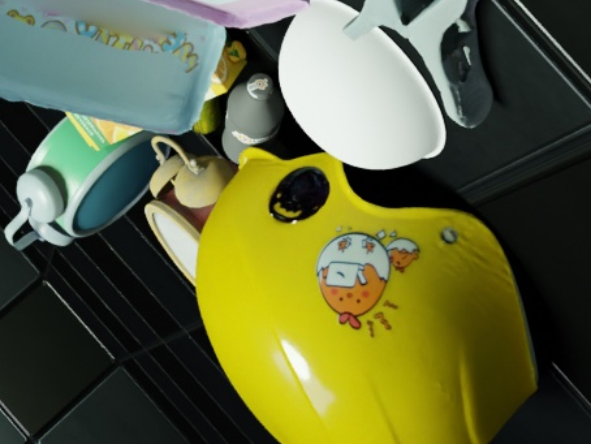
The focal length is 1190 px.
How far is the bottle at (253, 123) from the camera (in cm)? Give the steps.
Endpoints: (237, 84), (237, 163)
Actual span ≈ 5.1 cm
Apparent span = 163 − 84 = 79 px
Distance from the camera = focal length × actual span / apparent span = 1190 × 5.1 / 79 = 76.8 cm
